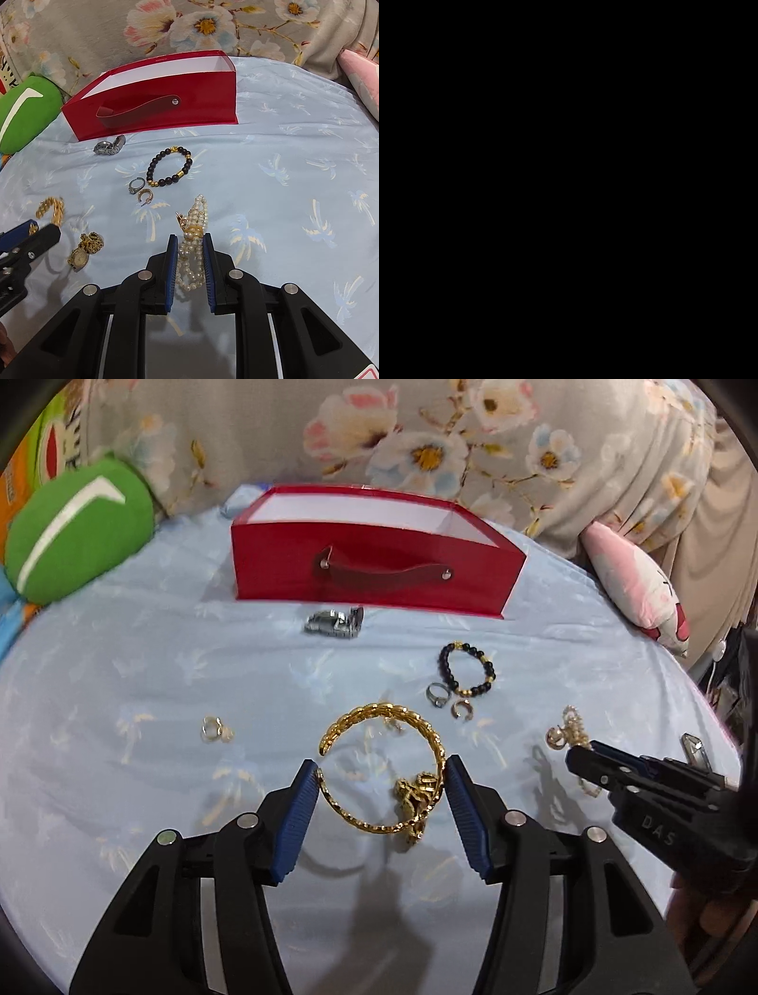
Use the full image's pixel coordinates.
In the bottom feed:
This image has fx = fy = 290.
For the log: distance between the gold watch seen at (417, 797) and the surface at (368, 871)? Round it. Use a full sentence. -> Measured point to point, the gold watch seen at (417, 797) and the surface at (368, 871) are 5 cm apart.
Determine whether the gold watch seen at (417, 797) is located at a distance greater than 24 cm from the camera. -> no
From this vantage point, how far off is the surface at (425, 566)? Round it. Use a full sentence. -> In this image, the depth of the surface at (425, 566) is roughly 27 cm.
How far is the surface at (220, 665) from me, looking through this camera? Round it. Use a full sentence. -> From the viewpoint of this photo, the surface at (220, 665) is 21 cm away.
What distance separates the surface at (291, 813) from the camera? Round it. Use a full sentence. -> The z-distance from the camera to the surface at (291, 813) is 8 cm.
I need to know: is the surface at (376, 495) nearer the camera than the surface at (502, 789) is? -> no
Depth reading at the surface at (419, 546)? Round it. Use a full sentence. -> From the viewpoint of this photo, the surface at (419, 546) is 27 cm away.
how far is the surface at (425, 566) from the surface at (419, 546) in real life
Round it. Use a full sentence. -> The segment joining the surface at (419, 546) and the surface at (425, 566) has a length of 2 cm.
